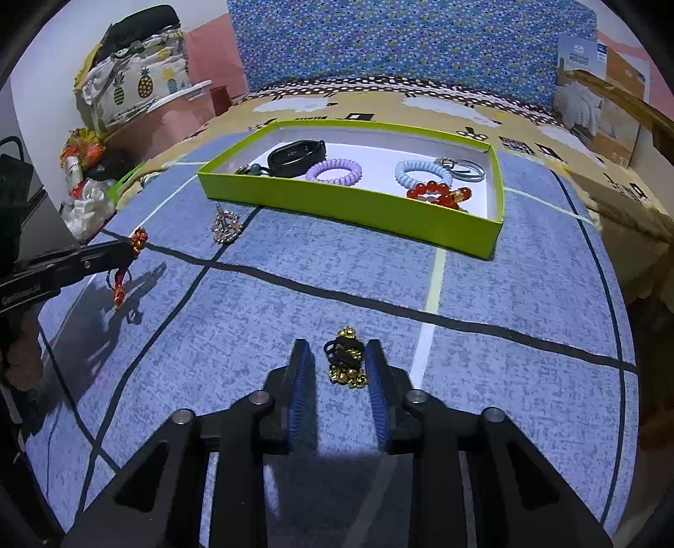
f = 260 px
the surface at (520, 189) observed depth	8.3 in
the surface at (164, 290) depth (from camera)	6.6 in
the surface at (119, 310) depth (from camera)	6.3 in
